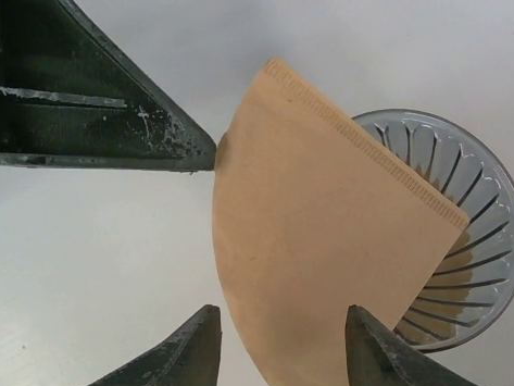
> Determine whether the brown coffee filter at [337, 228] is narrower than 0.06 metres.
no
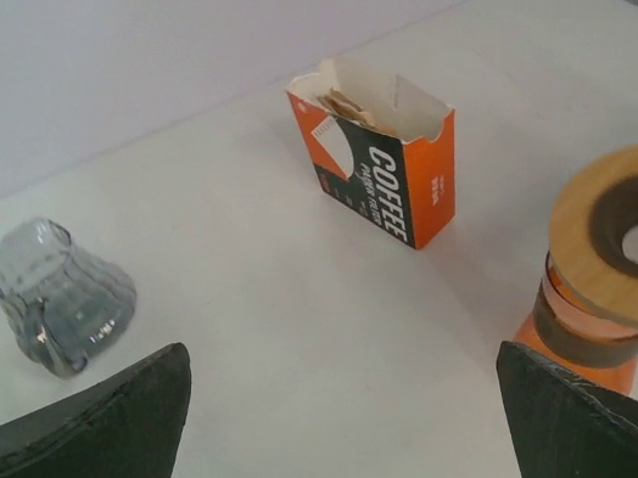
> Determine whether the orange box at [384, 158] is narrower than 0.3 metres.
yes
